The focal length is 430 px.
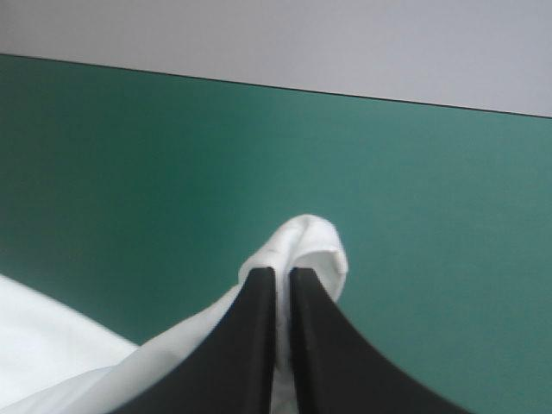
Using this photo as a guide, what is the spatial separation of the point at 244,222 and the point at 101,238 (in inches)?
4.23

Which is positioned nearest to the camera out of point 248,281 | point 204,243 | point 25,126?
point 248,281

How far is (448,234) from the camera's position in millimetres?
307

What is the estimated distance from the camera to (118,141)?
0.374 meters

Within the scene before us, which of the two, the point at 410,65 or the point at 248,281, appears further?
the point at 410,65

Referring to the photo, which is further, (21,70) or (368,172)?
(21,70)

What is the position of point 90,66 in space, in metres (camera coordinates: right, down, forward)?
(-0.185, -0.121, 0.433)

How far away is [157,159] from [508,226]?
10.88 inches

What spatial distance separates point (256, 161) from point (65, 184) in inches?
6.16

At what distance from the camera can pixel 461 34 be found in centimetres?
42.7

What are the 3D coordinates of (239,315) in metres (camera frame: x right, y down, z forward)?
(-0.008, 0.028, 0.092)

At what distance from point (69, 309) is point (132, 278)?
44 mm

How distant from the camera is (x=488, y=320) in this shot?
0.892 feet

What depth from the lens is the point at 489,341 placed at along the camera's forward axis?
0.868ft

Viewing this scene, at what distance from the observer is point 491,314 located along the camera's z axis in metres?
0.274

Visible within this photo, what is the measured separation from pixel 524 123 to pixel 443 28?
0.448ft

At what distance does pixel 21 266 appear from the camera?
1.020 feet

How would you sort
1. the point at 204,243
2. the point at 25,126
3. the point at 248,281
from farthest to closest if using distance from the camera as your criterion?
the point at 25,126
the point at 204,243
the point at 248,281

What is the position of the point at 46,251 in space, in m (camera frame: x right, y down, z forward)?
(-0.169, 0.047, 0.317)

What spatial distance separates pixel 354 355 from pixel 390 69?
371mm

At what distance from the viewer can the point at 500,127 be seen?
0.359 metres

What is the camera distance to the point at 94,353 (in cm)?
27.1
